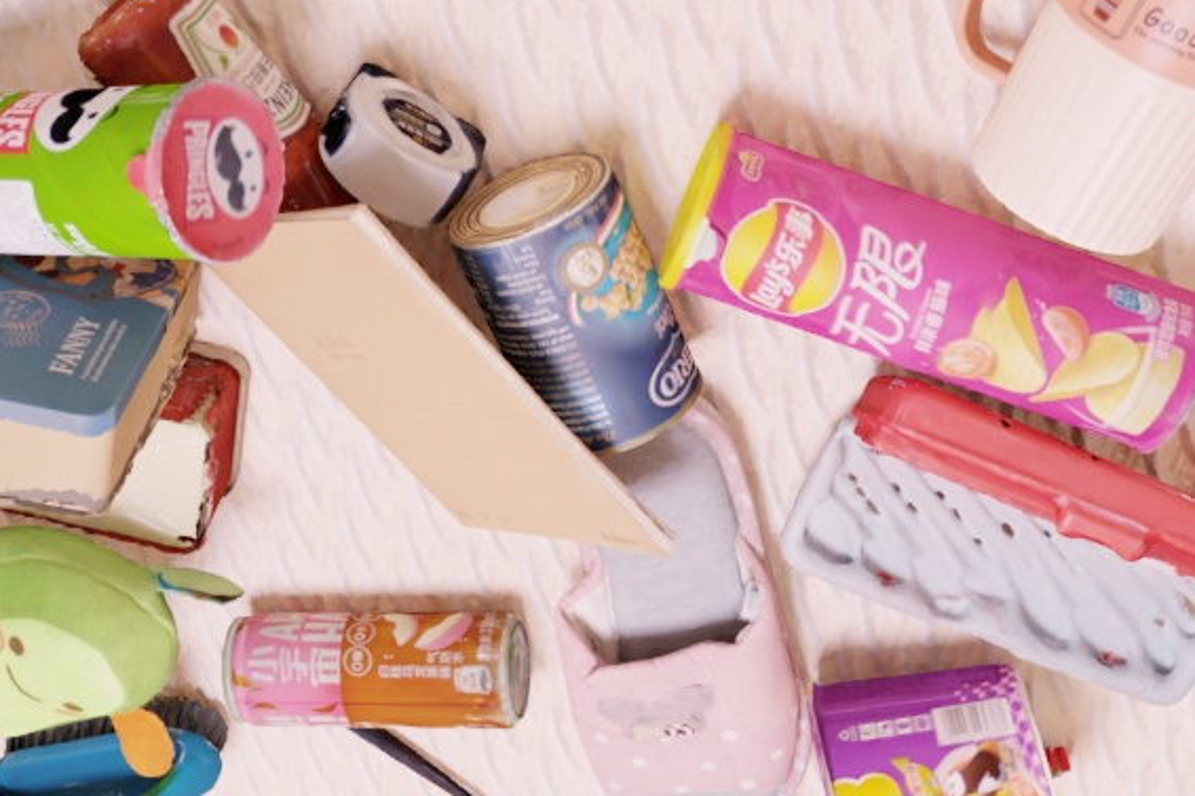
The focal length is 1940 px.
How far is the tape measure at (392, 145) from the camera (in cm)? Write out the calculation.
Edge pixels: (333, 104), (466, 193)
Actual span ≈ 6.6 cm
Span in pixels = √((466 - 333)² + (193 - 104)²) = 160 px
Distance from the camera = focal length · actual span / span in pixels = 1940 · 6.6 / 160 = 80.0 cm
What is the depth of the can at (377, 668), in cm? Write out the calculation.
Edge pixels: (223, 668), (531, 668)
Actual span ≈ 15.4 cm
Span in pixels = 531 - 223 = 308 px
Distance from the camera = focal length · actual span / span in pixels = 1940 · 15.4 / 308 = 97.0 cm
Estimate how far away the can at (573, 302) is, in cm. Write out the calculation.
Edge pixels: (510, 170), (640, 446)
Actual span ≈ 12.9 cm
Span in pixels = √((640 - 510)² + (446 - 170)²) = 305 px
Distance from the camera = focal length · actual span / span in pixels = 1940 · 12.9 / 305 = 82.1 cm
